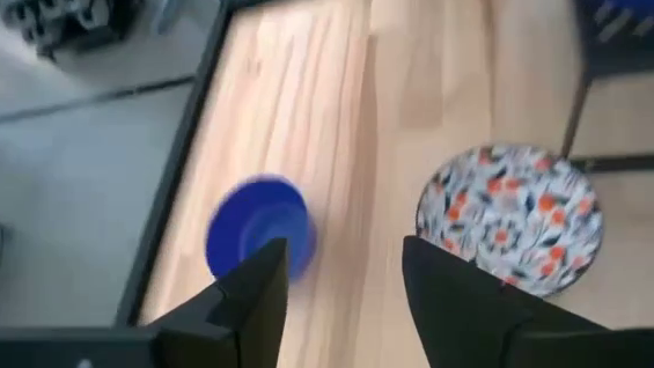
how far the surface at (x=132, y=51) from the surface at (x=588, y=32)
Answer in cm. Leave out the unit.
295.6
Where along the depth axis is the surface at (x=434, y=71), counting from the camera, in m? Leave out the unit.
0.420
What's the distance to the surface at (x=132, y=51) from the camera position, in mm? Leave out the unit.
2604
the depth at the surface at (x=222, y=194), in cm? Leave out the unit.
46.7
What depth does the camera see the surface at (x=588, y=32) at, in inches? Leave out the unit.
8.6
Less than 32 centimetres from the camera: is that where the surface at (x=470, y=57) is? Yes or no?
No.
